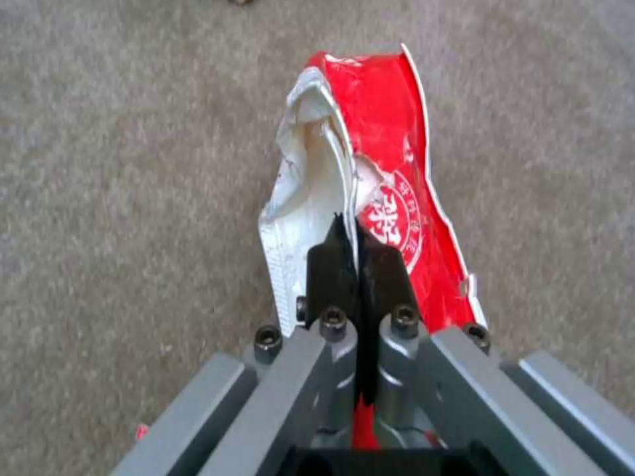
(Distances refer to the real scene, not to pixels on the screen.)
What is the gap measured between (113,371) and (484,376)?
16.3cm

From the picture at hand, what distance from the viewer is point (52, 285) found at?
16.5 centimetres

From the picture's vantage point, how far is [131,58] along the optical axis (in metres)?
0.215

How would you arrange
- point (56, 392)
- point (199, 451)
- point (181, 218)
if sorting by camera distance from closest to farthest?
1. point (199, 451)
2. point (56, 392)
3. point (181, 218)

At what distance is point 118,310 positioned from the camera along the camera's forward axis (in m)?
0.166

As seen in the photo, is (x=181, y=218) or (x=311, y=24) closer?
(x=181, y=218)

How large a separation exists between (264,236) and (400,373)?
0.335ft

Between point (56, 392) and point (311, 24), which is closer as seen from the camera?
point (56, 392)

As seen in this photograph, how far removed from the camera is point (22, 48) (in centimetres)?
20.6

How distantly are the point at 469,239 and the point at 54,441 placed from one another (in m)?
0.236

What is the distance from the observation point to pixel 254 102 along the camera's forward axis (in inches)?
8.60

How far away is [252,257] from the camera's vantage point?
0.185 meters

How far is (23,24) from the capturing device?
0.693ft

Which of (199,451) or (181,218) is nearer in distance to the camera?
(199,451)

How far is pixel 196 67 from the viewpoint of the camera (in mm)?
220

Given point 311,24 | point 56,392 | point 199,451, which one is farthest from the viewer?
point 311,24

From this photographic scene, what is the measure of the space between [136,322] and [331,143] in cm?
12.0

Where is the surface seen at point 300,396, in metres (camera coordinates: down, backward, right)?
(0.026, -0.070, -0.004)

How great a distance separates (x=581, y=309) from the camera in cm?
20.6

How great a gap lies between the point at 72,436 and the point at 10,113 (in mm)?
148

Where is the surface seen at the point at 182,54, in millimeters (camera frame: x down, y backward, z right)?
(-95, -222, -92)

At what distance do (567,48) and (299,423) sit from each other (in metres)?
0.347

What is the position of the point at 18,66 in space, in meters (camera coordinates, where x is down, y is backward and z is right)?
(-0.080, -0.202, -0.186)
